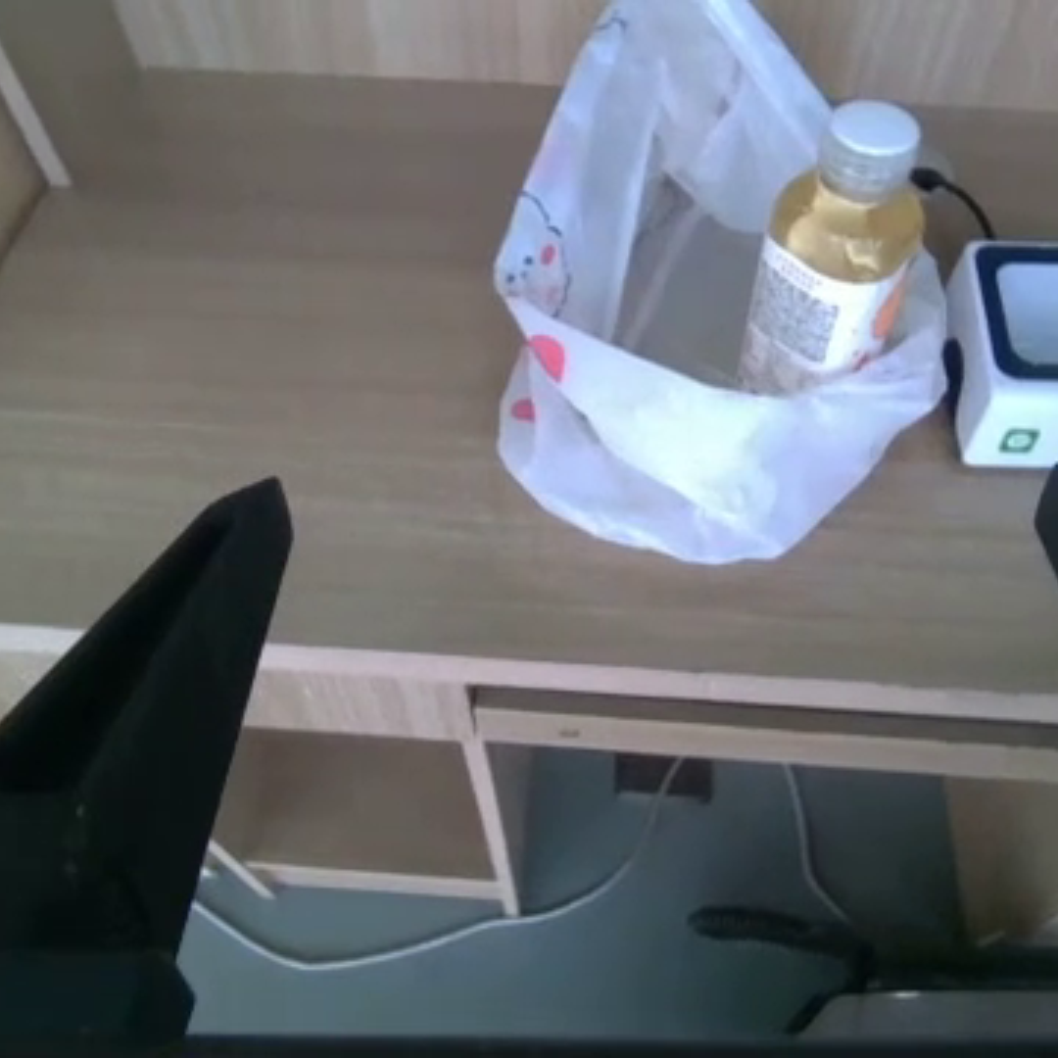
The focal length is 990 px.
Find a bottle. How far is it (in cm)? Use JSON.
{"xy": [847, 216], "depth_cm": 40.8}
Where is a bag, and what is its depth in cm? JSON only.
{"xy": [692, 468], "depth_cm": 43.1}
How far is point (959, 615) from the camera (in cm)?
46.6
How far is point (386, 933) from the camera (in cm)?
104.5
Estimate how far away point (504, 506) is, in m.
0.497
